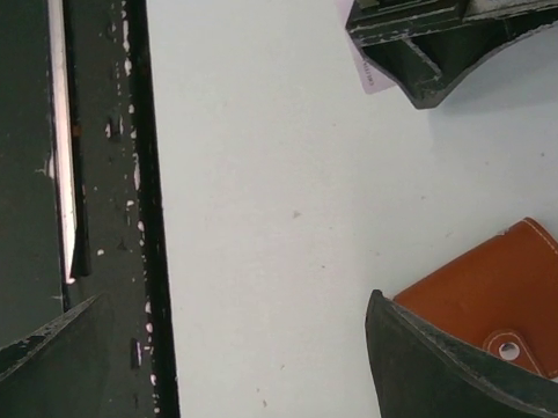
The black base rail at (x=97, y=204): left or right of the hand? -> left
